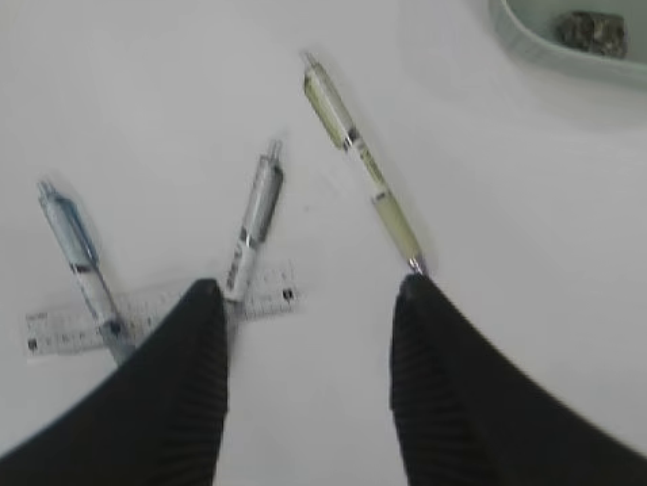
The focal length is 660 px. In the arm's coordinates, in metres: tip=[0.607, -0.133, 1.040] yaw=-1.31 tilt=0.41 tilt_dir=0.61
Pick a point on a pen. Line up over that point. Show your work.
Pen: at (328, 104)
Where the gripper would land: (363, 185)
Error right in the image ≈ -0.019 m
Error up in the image ≈ 0.045 m
Image right, in the arm's axes = (cos(yaw), sin(yaw)) = (cos(-1.31), sin(-1.31)) = (0.258, -0.966)
Image up, in the arm's axes = (-sin(yaw), cos(yaw)) = (0.966, 0.258)
Move = error right · image right + error up · image up = -0.019 · (0.258, -0.966) + 0.045 · (0.966, 0.258) = (0.039, 0.030) m
Goal = tip + move = (0.607, -0.133) + (0.039, 0.030) = (0.646, -0.103) m
Length of the move = √(0.039² + 0.030²) = 0.049 m
Lined up before the move (within 0.02 m)? 0.049 ≥ 0.02, so no
